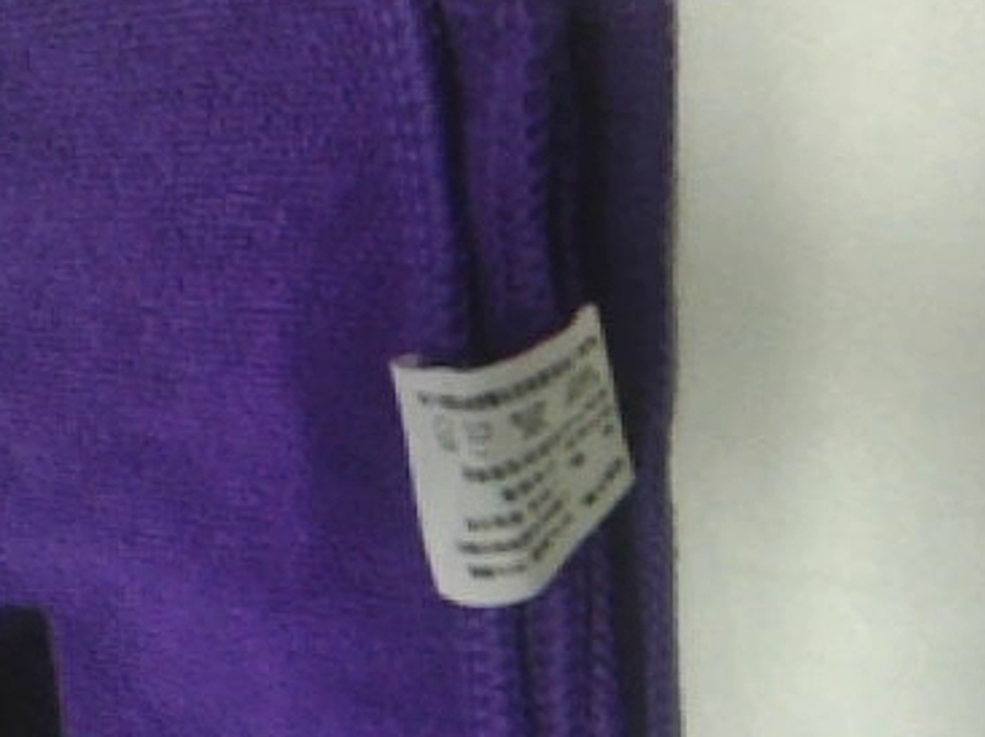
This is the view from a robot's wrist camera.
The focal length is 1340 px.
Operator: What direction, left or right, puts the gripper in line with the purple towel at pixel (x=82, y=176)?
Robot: left
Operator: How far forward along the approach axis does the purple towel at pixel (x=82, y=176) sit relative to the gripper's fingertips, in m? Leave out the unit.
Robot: 0.040
